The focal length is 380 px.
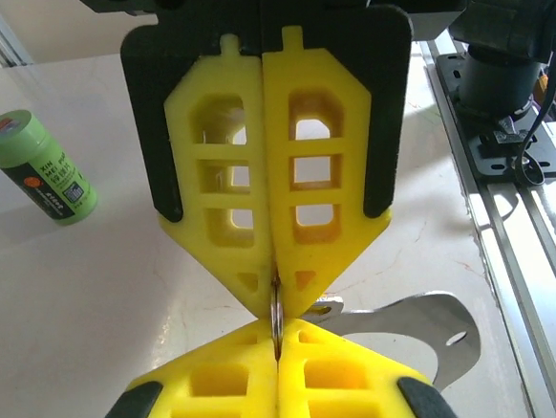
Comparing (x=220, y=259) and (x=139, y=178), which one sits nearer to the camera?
(x=220, y=259)

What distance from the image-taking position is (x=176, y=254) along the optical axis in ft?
1.083

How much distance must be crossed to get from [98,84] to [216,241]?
568mm

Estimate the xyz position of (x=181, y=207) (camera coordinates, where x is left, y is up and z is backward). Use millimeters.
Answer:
(21, 0, -80)

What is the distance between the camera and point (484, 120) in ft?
1.179

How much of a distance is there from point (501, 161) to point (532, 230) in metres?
0.069

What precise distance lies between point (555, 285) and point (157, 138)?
0.961 ft

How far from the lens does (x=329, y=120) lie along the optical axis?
7.7cm

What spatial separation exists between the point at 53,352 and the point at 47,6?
2.087 feet

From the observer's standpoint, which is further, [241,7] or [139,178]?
[139,178]

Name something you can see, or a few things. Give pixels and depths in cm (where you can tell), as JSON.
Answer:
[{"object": "keyring", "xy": [276, 314]}, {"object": "green cylinder", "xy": [34, 167], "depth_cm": 32.0}]

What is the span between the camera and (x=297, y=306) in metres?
0.091

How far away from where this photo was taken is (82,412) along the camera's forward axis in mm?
258

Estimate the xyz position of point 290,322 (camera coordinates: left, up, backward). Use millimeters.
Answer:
(-3, -27, -88)

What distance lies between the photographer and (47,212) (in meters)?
0.363

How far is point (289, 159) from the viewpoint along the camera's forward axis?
0.245ft

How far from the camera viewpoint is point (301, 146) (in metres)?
0.073

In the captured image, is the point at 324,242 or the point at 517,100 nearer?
the point at 324,242
